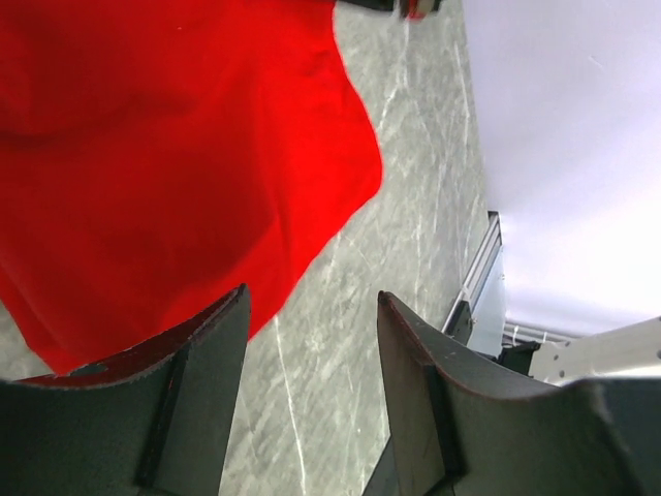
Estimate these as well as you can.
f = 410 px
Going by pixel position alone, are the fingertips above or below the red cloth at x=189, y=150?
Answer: below
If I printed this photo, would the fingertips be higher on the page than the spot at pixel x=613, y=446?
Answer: yes
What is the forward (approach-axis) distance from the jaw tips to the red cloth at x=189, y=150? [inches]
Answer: 2.5 inches
